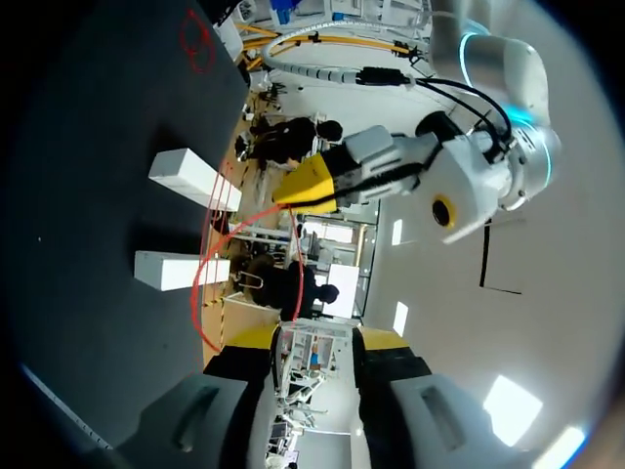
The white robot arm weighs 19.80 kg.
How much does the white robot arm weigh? The white robot arm weighs 19.80 kg.
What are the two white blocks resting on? The two white blocks are on a dark, flat surface.
Along the optical axis, what's the offset from the spot at column 492, row 222 to the spot at column 310, row 93? About 1.04 meters.
Camera-to-spot at column 442, row 328 range? Roughly 2.04 meters.
Next: the tape near column 222, row 315 or the spot at column 368, row 259, which is closer to the camera? The tape near column 222, row 315, by the look of it.
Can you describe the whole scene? This is a sideways view of a bright workshop or lab, with a gripper's dark jaws with yellow parts at the bottom edge. A white robot arm with a yellow-tipped tool reaches in near a red cord, and two white blocks stand on a dark surface. Behind them are people in dark clothes, along with equipment and cables.
Is the spot at column 260, row 315 more remote from the camera than the spot at column 455, row 258? Reply YES or NO. YES
